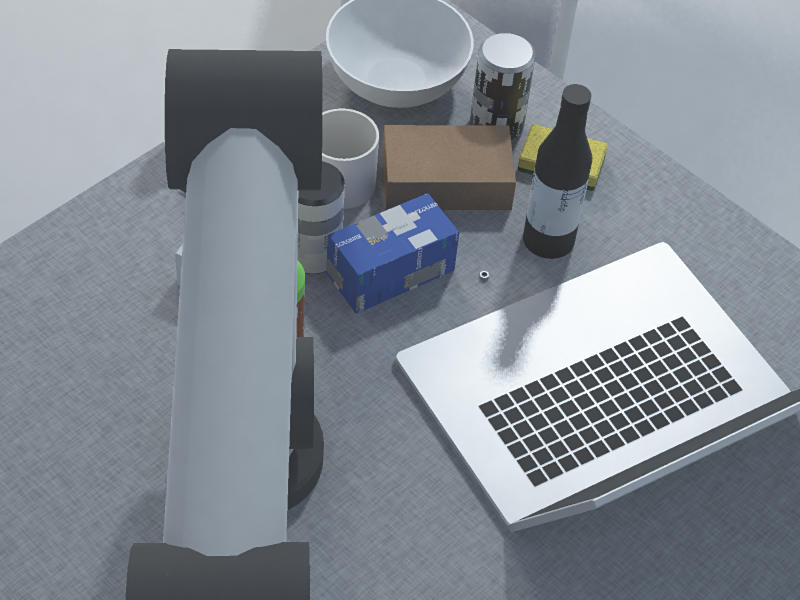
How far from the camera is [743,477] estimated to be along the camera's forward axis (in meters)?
1.722

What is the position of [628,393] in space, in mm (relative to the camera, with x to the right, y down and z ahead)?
(242, 99, 1765)

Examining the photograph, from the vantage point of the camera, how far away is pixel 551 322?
181.9cm

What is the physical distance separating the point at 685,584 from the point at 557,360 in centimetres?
28.4

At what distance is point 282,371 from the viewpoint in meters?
1.181

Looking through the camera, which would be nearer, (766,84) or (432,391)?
(432,391)

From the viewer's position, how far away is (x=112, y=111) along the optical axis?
2.906 m

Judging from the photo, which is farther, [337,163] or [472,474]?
[337,163]

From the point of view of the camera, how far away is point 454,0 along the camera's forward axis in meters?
3.136

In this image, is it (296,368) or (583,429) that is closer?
(296,368)

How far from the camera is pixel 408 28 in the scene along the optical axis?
2.078m

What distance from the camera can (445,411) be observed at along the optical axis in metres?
1.738

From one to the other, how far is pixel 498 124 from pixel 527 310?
263 mm

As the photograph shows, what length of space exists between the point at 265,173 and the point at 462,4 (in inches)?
77.19

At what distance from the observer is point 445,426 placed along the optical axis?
5.662 ft

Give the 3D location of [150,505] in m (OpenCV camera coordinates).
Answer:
(-0.249, 0.205, 1.661)

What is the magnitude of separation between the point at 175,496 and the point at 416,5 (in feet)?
3.523
